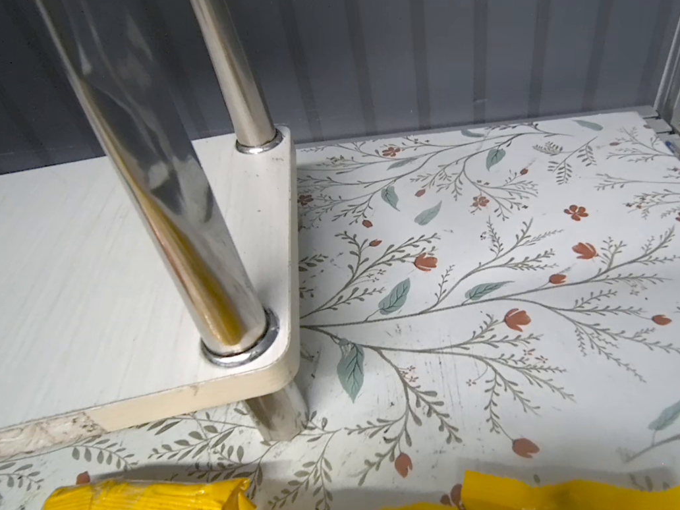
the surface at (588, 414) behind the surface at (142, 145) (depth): 5.7 centimeters
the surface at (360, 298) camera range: 28.2 centimeters
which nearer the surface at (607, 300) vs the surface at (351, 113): The surface at (607, 300)
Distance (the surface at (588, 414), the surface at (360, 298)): 14.6 centimeters
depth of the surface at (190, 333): 19.7 centimeters
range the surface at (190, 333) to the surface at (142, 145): 8.6 centimeters
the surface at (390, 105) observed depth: 45.4 centimeters
